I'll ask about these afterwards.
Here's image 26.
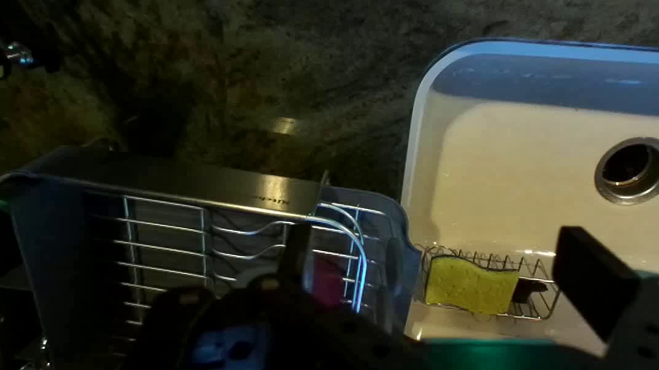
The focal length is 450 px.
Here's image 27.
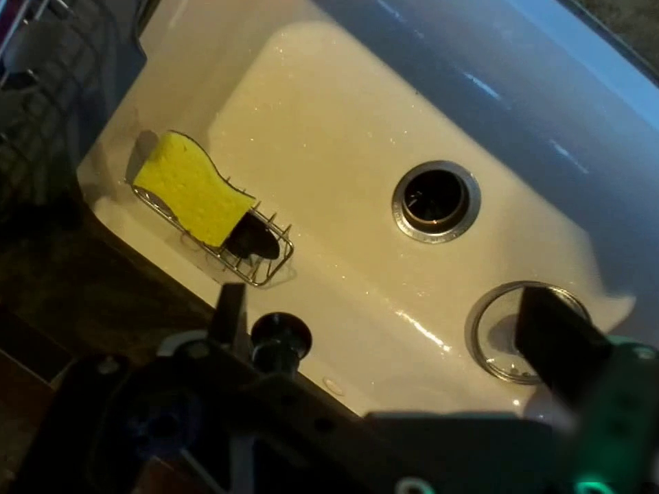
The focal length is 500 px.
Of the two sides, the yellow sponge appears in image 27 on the left.
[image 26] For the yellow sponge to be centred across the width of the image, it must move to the left.
